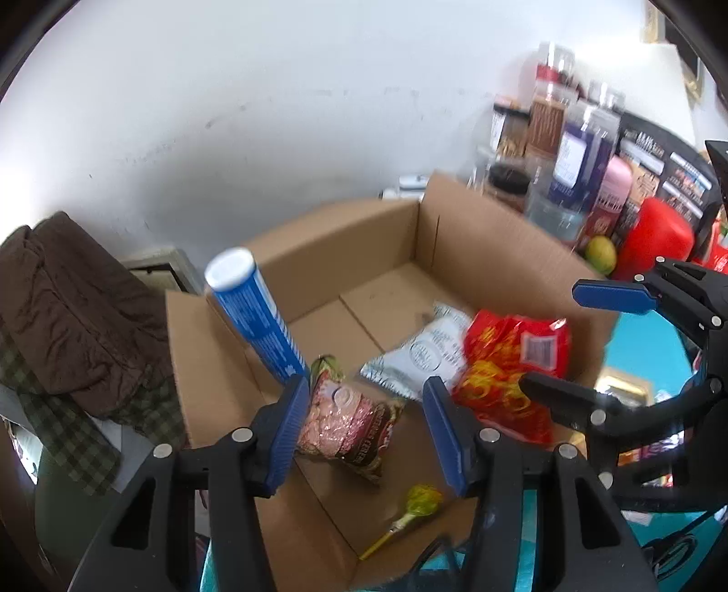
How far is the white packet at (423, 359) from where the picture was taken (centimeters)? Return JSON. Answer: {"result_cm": 21.2}
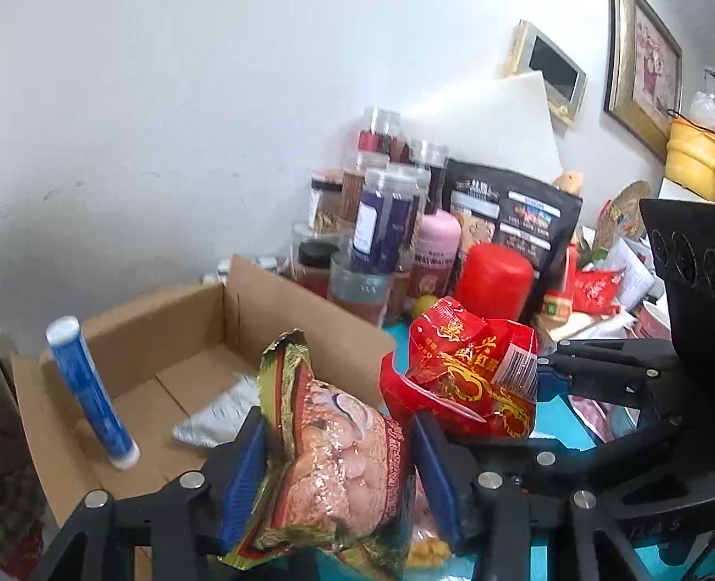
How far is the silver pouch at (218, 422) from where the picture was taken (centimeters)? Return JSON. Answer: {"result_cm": 25.5}
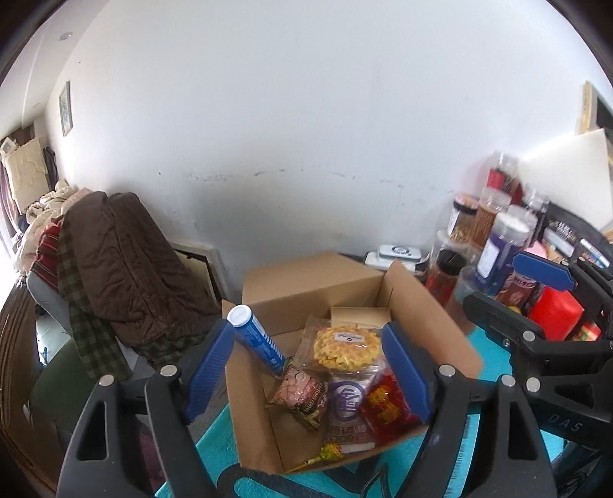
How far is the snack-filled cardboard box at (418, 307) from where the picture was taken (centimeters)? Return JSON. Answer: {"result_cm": 30.1}
